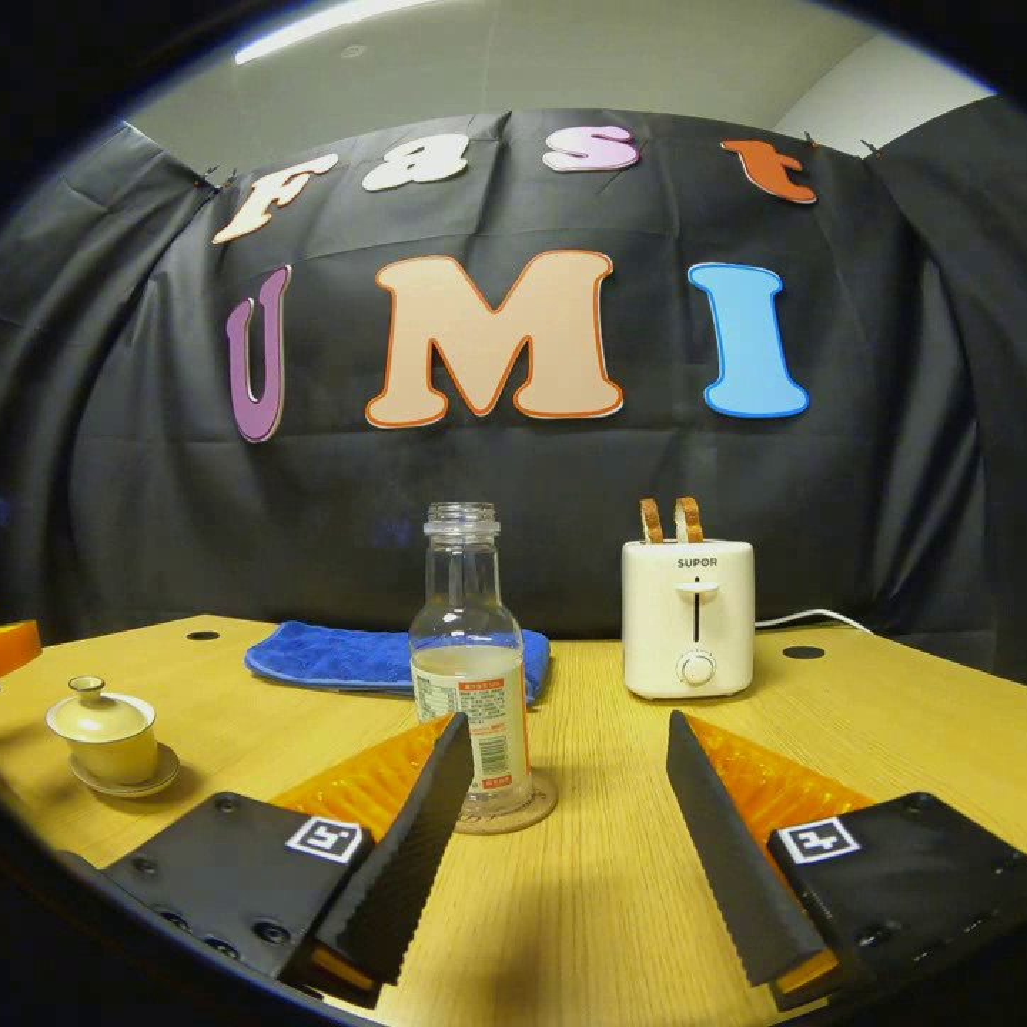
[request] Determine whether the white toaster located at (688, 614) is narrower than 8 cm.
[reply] no
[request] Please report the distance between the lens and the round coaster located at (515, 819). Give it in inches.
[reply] about 8.0 in
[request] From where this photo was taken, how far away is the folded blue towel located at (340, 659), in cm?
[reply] about 42.5 cm
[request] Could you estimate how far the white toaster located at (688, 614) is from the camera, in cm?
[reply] about 38.0 cm
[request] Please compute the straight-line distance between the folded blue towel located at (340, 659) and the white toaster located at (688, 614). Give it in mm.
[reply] about 364 mm
